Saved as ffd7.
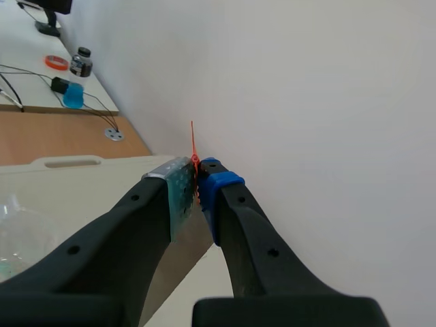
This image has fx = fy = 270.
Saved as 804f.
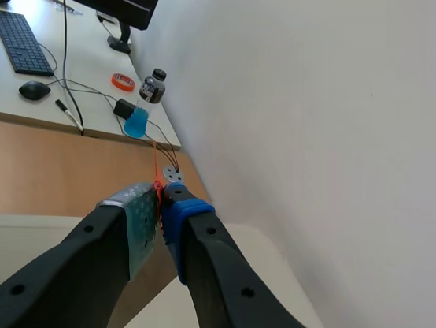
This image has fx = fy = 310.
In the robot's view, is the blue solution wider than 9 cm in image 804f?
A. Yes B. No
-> B. No
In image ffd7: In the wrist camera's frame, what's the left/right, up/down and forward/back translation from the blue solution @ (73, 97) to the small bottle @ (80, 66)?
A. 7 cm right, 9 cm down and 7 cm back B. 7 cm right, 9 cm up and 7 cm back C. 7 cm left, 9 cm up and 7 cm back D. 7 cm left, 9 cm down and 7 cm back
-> B. 7 cm right, 9 cm up and 7 cm back
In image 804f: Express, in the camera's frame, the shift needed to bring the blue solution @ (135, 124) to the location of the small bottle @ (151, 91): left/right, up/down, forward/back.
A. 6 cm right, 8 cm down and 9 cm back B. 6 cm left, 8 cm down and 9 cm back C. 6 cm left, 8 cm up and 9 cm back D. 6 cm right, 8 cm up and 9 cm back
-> D. 6 cm right, 8 cm up and 9 cm back
